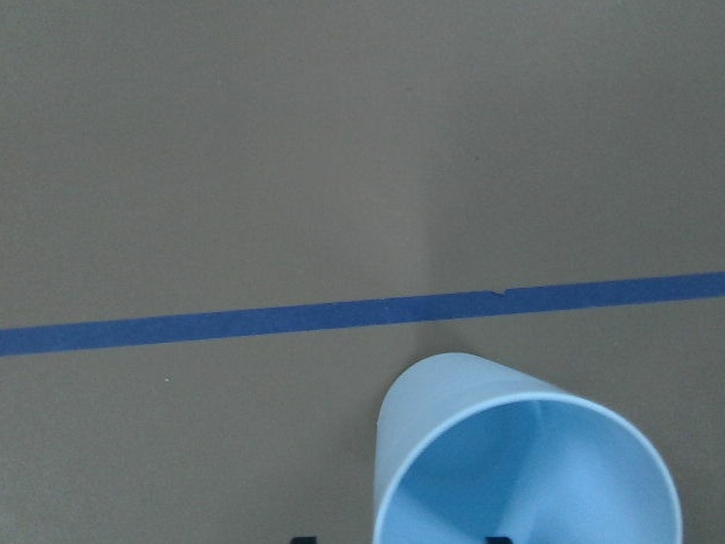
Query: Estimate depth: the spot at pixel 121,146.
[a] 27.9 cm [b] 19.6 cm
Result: [b]
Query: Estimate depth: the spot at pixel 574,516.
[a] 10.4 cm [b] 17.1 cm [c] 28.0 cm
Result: [b]
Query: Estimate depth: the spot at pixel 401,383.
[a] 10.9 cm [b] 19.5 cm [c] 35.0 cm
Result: [b]
